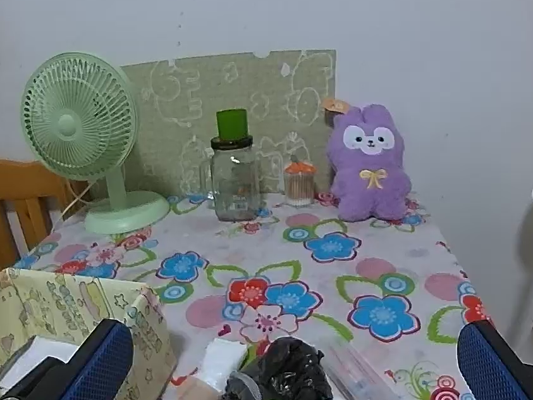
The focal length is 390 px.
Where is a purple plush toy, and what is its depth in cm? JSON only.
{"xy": [367, 145], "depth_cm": 66.0}
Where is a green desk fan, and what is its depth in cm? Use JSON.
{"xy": [78, 107], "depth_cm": 52.0}
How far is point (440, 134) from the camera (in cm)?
74.7
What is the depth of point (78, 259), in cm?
56.4
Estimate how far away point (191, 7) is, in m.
0.67
